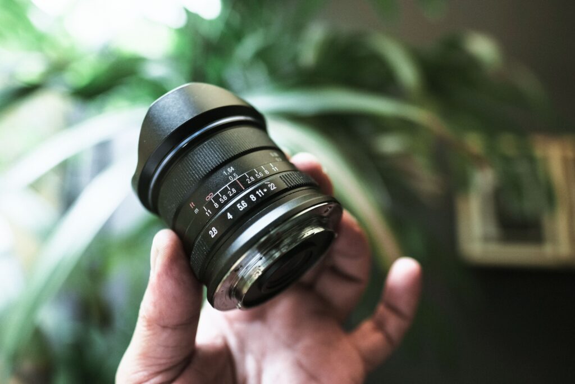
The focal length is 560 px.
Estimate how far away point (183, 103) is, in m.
0.211
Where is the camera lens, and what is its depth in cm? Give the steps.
Location: (231, 195)
Endpoints: (161, 96), (292, 281)
Size in pixels = sqrt((292 - 161)**2 + (281 - 96)**2) = 227 px
Actual size ~ 8.4 cm
Depth = focal length * actual size / size in pixels = 560 * 8.4 / 227 = 20.7 cm
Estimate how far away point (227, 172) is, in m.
0.207
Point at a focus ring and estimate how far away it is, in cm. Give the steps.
Location: (206, 163)
Endpoints: (156, 200), (256, 127)
Size in pixels = sqrt((256 - 156)**2 + (200 - 127)**2) = 124 px
Actual size ~ 4.7 cm
Depth = focal length * actual size / size in pixels = 560 * 4.7 / 124 = 21.2 cm
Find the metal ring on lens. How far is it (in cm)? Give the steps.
Location: (272, 253)
Endpoints: (213, 301), (336, 203)
Size in pixels = sqrt((336 - 213)**2 + (301 - 203)**2) = 157 px
Actual size ~ 5.7 cm
Depth = focal length * actual size / size in pixels = 560 * 5.7 / 157 = 20.3 cm
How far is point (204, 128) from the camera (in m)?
0.213
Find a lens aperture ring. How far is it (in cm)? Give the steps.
Location: (242, 212)
Endpoints: (190, 256), (298, 171)
Size in pixels = sqrt((298 - 190)**2 + (256 - 171)**2) = 137 px
Actual size ~ 5.0 cm
Depth = focal length * actual size / size in pixels = 560 * 5.0 / 137 = 20.4 cm
